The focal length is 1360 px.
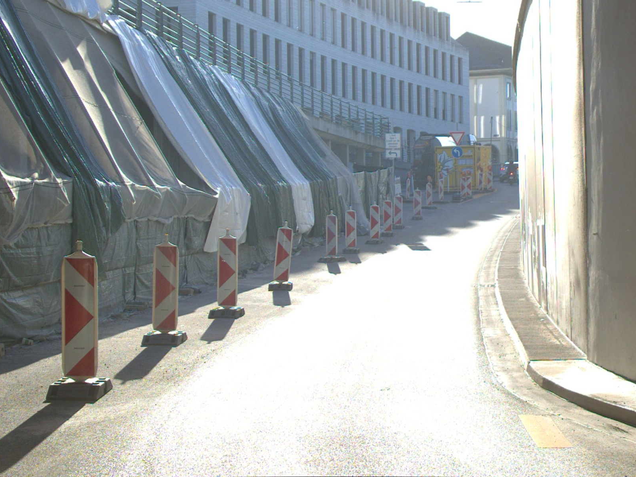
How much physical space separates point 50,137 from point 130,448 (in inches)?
386

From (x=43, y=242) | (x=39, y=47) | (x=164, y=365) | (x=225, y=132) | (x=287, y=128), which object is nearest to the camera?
(x=164, y=365)

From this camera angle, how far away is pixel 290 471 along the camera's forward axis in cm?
842

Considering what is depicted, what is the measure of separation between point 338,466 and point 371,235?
37.4 meters

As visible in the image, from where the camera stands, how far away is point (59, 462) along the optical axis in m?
8.58

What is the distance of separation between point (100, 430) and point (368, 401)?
2.58 m

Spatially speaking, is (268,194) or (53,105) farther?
(268,194)

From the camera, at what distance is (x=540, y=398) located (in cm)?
1183

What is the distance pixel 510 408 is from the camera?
11291 mm

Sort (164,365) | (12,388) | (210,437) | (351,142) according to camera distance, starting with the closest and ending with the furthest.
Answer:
(210,437)
(12,388)
(164,365)
(351,142)

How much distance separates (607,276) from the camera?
1296cm

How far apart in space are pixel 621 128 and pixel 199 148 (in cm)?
1716

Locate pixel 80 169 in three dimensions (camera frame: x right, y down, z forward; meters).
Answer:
(-3.18, -0.91, 18.29)

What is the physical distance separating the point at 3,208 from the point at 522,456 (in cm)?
798

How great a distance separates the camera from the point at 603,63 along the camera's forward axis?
12958mm

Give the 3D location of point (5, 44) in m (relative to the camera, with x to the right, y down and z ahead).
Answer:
(-4.26, -2.62, 18.62)

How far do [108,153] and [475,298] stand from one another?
24.2 feet

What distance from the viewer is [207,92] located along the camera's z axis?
32.6 metres

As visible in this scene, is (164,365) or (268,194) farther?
(268,194)

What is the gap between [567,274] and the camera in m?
17.7

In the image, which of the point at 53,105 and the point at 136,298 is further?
the point at 136,298

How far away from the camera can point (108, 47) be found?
24.8 metres

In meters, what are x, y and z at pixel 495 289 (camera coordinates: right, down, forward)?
(3.47, 0.98, 26.53)
